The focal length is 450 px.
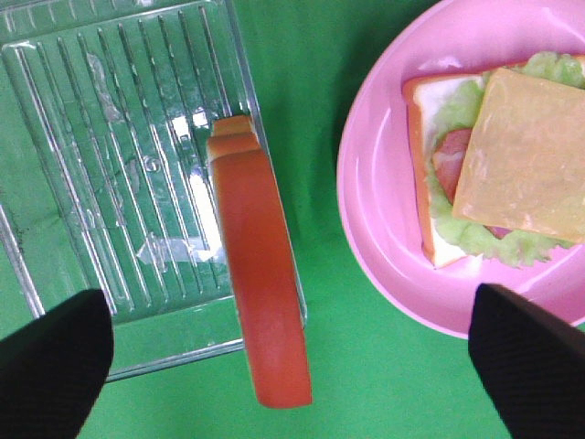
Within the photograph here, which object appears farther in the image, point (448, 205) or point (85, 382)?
point (448, 205)

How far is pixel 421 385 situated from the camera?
0.314 m

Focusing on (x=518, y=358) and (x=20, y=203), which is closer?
(x=518, y=358)

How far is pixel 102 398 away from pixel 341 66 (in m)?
0.260

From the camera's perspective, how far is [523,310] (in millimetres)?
101

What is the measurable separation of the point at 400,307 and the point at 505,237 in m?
0.072

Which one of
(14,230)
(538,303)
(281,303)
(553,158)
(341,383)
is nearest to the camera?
(281,303)

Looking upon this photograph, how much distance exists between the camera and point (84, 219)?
0.268 metres

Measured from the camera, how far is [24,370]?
0.273 feet

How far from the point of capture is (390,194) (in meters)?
0.276

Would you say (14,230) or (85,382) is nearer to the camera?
(85,382)

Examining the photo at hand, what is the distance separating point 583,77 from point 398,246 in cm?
13.5

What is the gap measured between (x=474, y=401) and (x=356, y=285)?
0.412 ft

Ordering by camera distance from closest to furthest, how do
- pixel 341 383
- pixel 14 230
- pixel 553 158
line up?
pixel 553 158 < pixel 14 230 < pixel 341 383

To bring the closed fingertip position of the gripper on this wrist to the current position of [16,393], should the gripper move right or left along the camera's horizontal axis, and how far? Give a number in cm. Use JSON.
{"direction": "left", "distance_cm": 4.9}

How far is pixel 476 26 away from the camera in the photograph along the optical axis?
0.248 meters

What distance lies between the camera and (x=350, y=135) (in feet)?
0.817

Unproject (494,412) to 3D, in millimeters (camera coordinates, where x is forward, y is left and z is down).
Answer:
(325, -146, 152)

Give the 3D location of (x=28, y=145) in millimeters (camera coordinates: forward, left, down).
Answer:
(256, 147, -30)

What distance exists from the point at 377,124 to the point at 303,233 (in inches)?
3.14

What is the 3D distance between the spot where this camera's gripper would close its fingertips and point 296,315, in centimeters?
2.3

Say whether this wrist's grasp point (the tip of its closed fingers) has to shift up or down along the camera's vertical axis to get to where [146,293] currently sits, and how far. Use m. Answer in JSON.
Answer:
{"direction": "down", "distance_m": 0.026}

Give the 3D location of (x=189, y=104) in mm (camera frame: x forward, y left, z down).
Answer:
(257, 57, -54)

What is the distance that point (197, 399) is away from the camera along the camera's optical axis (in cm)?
30.4

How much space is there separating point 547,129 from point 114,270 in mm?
258

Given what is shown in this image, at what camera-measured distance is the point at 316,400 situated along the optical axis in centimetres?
31.1

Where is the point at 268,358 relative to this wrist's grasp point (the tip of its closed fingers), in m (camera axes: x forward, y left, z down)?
(0.015, 0.007, 0.016)
